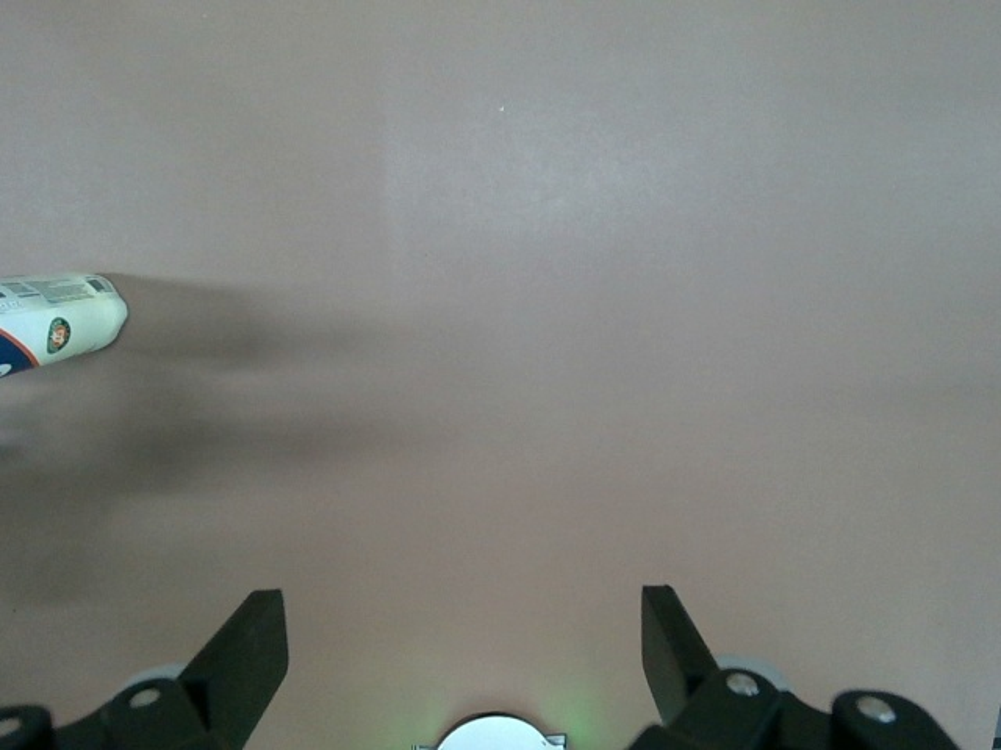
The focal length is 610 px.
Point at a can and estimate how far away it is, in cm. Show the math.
Position in the image: (64, 316)
Opposite edges: (60, 275), (64, 358)
Size in the image = √((64 - 60)² + (358 - 275)²) = 83 px
True size ≈ 6.8 cm
Depth = focal length × true size / size in the image = 610 × 6.8 / 83 = 50.0 cm
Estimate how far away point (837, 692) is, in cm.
76.7
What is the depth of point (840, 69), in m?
0.59
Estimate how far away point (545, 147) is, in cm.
58.0
